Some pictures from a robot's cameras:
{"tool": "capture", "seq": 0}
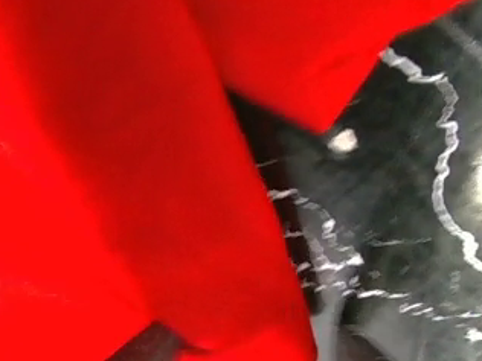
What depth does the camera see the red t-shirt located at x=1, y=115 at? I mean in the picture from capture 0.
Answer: ~12.0 cm
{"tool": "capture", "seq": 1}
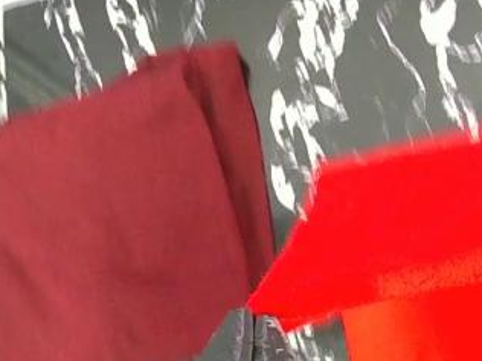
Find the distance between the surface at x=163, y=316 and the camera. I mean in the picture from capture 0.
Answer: ~13.4 cm
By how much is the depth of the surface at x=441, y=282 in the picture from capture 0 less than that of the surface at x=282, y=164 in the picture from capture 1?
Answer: 28.9 cm
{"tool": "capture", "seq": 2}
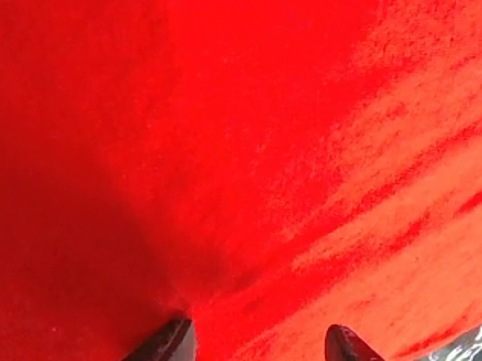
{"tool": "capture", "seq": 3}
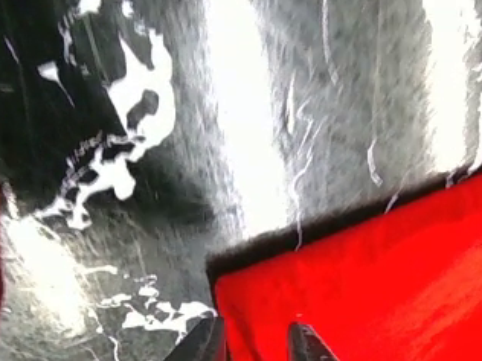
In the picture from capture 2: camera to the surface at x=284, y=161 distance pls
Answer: ~13.0 cm
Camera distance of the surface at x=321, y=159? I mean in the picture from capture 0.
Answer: ~12.0 cm
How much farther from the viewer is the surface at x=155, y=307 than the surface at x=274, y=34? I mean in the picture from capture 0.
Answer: ~3.2 cm
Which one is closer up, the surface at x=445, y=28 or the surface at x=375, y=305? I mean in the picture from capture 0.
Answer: the surface at x=445, y=28
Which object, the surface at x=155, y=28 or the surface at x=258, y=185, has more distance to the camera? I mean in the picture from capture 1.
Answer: the surface at x=155, y=28
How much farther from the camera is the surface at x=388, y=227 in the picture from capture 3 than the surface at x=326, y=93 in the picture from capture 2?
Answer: 6.1 cm
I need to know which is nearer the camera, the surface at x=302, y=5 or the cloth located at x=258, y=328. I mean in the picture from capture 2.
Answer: the surface at x=302, y=5
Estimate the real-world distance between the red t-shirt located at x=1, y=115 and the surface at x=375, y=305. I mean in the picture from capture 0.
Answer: ~9.1 cm
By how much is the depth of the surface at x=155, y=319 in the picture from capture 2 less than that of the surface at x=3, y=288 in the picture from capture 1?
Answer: 28.5 cm
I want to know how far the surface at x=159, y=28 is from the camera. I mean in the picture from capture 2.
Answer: ~9.9 cm
